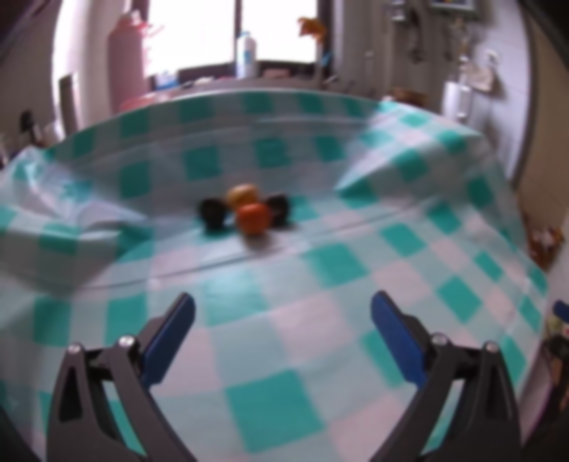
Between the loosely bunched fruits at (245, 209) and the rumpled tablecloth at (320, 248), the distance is 97 millimetres.
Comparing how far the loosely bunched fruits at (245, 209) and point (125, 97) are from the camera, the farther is point (125, 97).
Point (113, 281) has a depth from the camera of 192 millimetres.
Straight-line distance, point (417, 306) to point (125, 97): 715 millimetres.
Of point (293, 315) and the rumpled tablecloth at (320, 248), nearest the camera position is point (293, 315).
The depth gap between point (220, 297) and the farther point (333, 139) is 190 millimetres.
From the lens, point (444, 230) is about 273 millimetres away.
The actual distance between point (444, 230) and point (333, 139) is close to 258 millimetres.
